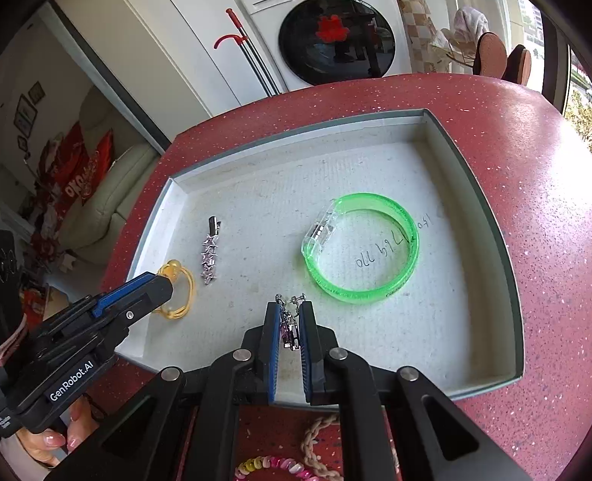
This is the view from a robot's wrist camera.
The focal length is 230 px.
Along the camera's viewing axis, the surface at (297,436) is ten centimetres out.
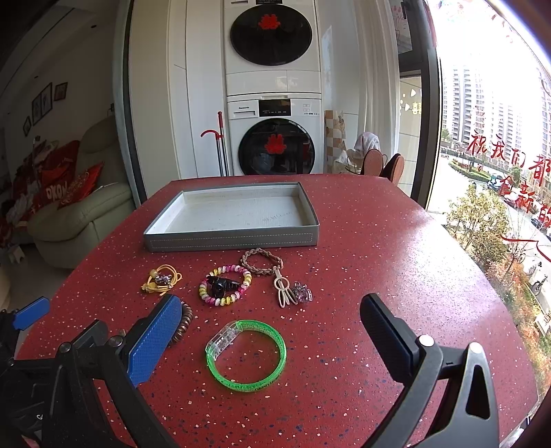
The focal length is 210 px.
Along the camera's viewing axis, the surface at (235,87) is one hundred six centimetres out.
